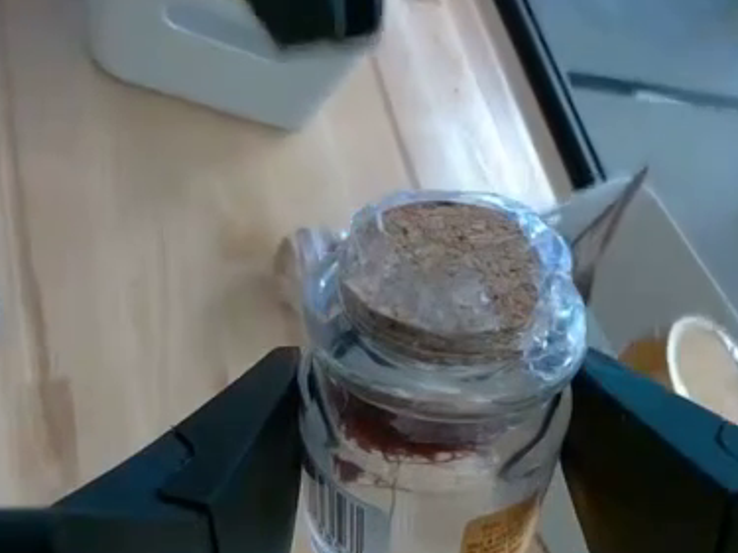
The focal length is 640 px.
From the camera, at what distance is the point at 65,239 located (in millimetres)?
280

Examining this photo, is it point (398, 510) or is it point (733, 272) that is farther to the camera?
point (733, 272)

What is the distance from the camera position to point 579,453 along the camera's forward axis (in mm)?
100

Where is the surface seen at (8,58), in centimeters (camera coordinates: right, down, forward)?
(-17.1, -10.4, 30.3)

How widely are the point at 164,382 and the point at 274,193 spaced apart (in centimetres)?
11.7

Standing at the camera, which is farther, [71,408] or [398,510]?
[71,408]

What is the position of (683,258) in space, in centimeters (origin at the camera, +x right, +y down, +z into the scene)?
(17.4, -1.0, 35.0)

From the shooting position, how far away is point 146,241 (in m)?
0.297

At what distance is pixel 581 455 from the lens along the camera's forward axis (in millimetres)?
100

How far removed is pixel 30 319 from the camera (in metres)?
0.260

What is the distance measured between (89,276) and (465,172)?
23.7 centimetres

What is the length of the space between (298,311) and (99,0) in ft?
0.543

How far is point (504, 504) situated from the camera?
87 mm

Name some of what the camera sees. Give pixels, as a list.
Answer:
- small glass jar [437,394]

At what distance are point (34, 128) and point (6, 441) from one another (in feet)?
0.467

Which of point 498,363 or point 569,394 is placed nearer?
point 498,363

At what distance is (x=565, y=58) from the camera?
211.4cm

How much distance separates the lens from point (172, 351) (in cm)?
28.1
